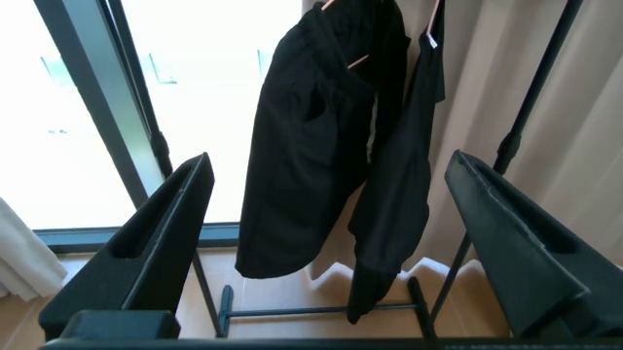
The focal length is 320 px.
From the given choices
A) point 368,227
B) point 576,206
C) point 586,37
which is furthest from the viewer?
point 576,206

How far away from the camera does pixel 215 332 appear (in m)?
1.159

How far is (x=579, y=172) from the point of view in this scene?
3.109 ft

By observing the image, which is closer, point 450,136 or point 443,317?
point 450,136

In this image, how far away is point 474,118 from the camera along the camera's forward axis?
34.67 inches

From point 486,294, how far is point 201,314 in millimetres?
1161

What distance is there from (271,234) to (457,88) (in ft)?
2.067

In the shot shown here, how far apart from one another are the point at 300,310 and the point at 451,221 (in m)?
0.665

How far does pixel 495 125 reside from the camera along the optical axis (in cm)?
88.3

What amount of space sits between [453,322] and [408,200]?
0.953 meters

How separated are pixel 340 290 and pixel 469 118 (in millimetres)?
846

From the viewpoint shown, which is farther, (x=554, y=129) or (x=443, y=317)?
(x=443, y=317)

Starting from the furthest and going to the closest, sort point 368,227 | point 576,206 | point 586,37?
point 576,206 → point 586,37 → point 368,227

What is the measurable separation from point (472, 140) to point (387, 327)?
76.2 cm

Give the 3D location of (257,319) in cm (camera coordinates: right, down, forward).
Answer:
(-19.8, 56.7, 123.1)

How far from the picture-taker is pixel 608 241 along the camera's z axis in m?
1.073

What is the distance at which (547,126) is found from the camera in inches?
34.80

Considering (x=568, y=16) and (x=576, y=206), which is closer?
(x=568, y=16)

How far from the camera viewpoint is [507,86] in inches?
32.26

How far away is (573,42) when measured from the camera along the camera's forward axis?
761 millimetres

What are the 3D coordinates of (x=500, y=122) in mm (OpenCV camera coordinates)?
(545, -150, 879)

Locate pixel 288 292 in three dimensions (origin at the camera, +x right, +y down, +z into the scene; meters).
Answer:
(-0.081, 0.491, 1.320)

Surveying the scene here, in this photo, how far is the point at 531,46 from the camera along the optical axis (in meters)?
0.757
